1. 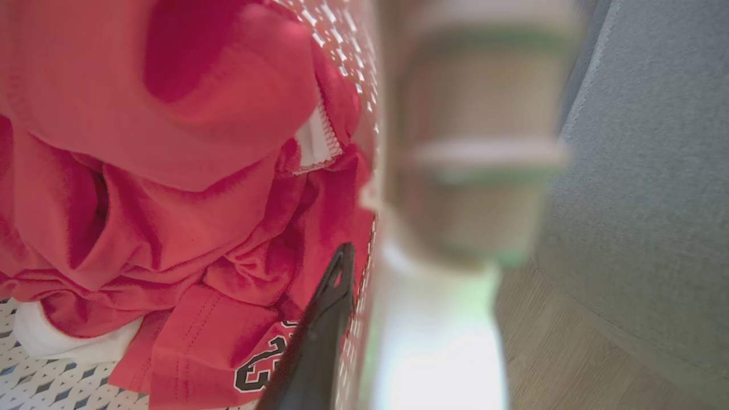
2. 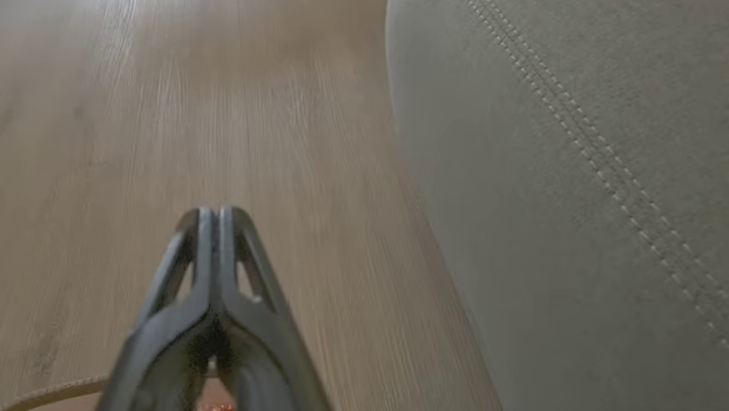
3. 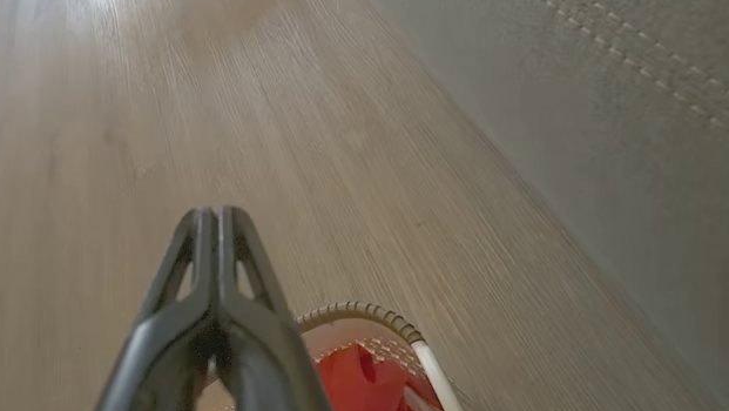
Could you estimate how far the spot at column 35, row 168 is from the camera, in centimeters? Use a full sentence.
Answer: As far as I can tell, the spot at column 35, row 168 is 106.2 cm from the camera.
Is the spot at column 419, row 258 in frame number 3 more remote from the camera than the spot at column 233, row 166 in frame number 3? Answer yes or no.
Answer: no
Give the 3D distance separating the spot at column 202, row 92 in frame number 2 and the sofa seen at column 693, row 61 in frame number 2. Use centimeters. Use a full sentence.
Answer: A string stretched from the spot at column 202, row 92 in frame number 2 to the sofa seen at column 693, row 61 in frame number 2 would measure 74.6 cm.
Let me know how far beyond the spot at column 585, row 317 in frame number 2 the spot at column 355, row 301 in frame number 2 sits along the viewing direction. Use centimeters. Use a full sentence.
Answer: Measured from the camera, the spot at column 355, row 301 in frame number 2 sits behind the spot at column 585, row 317 in frame number 2 by 32.3 cm.
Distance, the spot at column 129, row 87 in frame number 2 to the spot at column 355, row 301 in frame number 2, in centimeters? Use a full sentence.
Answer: distance from the spot at column 129, row 87 in frame number 2 to the spot at column 355, row 301 in frame number 2 is roughly 58.4 cm
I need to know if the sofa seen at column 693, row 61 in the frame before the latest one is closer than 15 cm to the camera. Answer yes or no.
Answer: no
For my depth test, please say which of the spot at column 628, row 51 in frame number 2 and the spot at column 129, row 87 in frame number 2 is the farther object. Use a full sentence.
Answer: Between the spot at column 628, row 51 in frame number 2 and the spot at column 129, row 87 in frame number 2, the greater distance from the camera belongs to the spot at column 129, row 87 in frame number 2.
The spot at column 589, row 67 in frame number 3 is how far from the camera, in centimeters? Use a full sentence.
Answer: The camera sees the spot at column 589, row 67 in frame number 3 at a depth of 24.1 cm.
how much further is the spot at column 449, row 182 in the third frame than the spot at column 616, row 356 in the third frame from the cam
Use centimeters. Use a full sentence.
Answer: Along the optical axis, the spot at column 449, row 182 in the third frame is offset behind the spot at column 616, row 356 in the third frame by 11.8 cm.
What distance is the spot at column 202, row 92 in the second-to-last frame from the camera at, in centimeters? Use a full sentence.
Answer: The depth of the spot at column 202, row 92 in the second-to-last frame is 90.1 cm.
